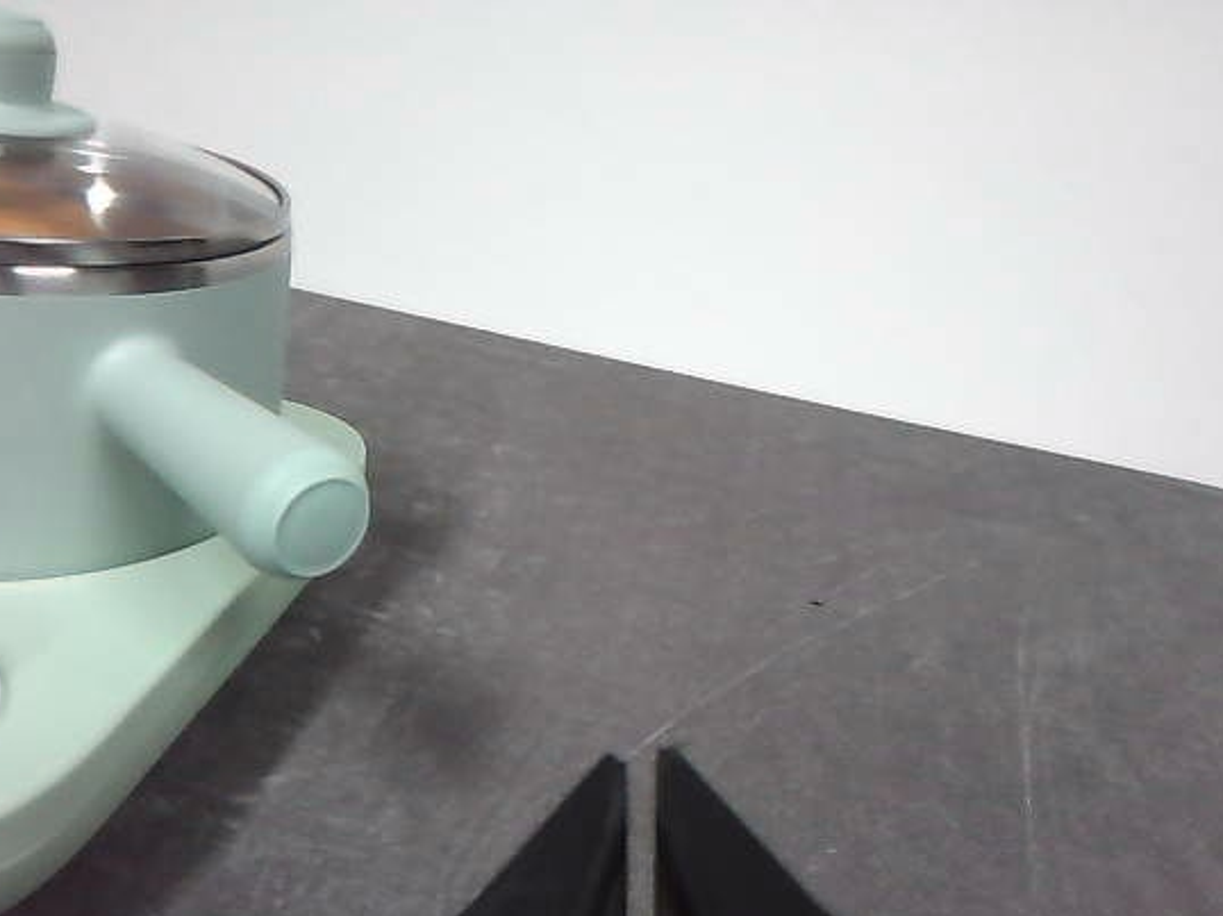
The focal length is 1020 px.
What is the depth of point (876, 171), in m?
0.66
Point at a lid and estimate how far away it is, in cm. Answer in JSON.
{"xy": [5, 176], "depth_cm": 26.5}
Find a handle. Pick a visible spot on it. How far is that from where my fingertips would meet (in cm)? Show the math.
Where the fingertips would meet: pixel (644, 788), depth ≈ 12.3 cm
Handle: pixel (292, 505), depth ≈ 22.3 cm
Ahead = object depth − fingertip depth = 22.3 − 12.3 = 10.0 cm
Right of the fingertips ≈ -7.6 cm
Down from the fingertips ≈ -3.8 cm
Distance = √(ahead² + right² + down²) = √(10.0² + (-7.6)² + (-3.8)²) = 13.1 cm
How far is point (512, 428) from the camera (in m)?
0.58
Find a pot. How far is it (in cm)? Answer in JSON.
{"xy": [89, 273], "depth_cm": 25.3}
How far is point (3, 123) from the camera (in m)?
0.27
